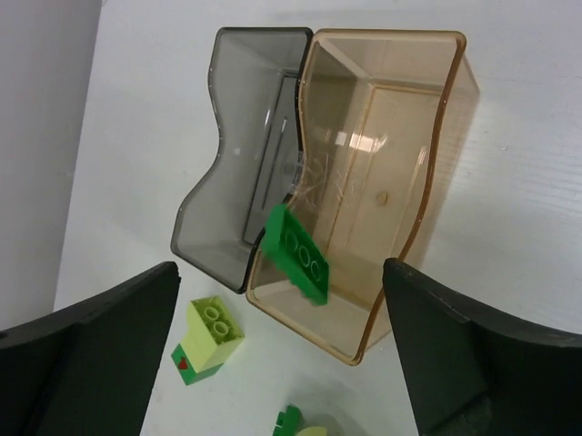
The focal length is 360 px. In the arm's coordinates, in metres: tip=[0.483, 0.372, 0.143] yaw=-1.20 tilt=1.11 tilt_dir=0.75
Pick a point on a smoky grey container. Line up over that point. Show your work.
Smoky grey container: at (241, 118)
Going straight down, the gripper lands at: (382, 264)
Gap right in the image ≈ -0.093 m
Gap up in the image ≈ 0.110 m
Image right, in the arm's axes = (cos(yaw), sin(yaw)) = (cos(-1.20), sin(-1.20)) = (0.362, -0.932)
Image up, in the arm's axes = (-sin(yaw), cos(yaw)) = (0.932, 0.362)
Move = gap right · image right + gap up · image up = -0.093 · (0.362, -0.932) + 0.110 · (0.932, 0.362) = (0.069, 0.126) m
Target = tip + move = (0.483, 0.372) + (0.069, 0.126) = (0.552, 0.498) m
Length of the move = √(0.069² + 0.126²) = 0.144 m
Lined up to begin with (within 0.02 m)? 0.144 ≥ 0.02, so no
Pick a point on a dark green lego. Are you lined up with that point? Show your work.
Dark green lego: at (296, 254)
Going straight down, the gripper lands at: (382, 264)
Gap right in the image ≈ -0.028 m
Gap up in the image ≈ 0.005 m
Image right, in the arm's axes = (cos(yaw), sin(yaw)) = (cos(-1.20), sin(-1.20)) = (0.362, -0.932)
Image up, in the arm's axes = (-sin(yaw), cos(yaw)) = (0.932, 0.362)
Move = gap right · image right + gap up · image up = -0.028 · (0.362, -0.932) + 0.005 · (0.932, 0.362) = (-0.005, 0.028) m
Target = tip + move = (0.483, 0.372) + (-0.005, 0.028) = (0.478, 0.400) m
Length of the move = √((-0.005)² + 0.028²) = 0.028 m
Lined up (within 0.02 m)? 0.028 ≥ 0.02, so no
